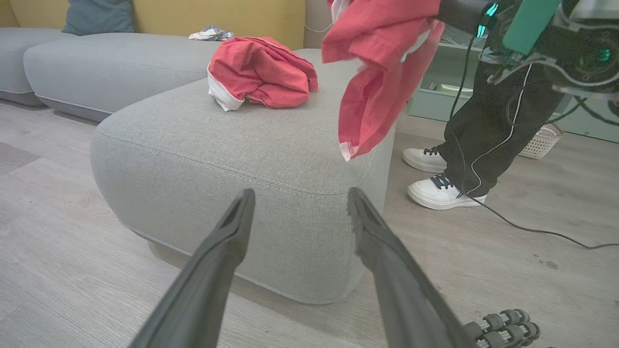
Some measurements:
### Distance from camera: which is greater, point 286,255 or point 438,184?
point 438,184

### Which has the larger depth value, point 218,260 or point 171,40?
point 171,40

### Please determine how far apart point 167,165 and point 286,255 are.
23.3 centimeters

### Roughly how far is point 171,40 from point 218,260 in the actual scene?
131.1 centimeters

